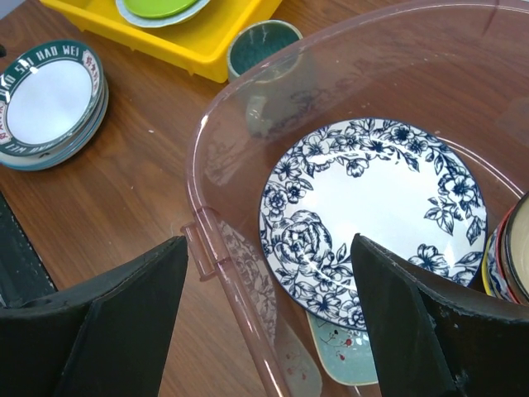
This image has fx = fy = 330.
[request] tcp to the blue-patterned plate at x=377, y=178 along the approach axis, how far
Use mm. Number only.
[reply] 159
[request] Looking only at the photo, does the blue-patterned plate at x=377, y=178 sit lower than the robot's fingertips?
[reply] no
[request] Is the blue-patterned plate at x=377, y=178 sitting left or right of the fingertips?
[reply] right
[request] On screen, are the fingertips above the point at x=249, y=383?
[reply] yes
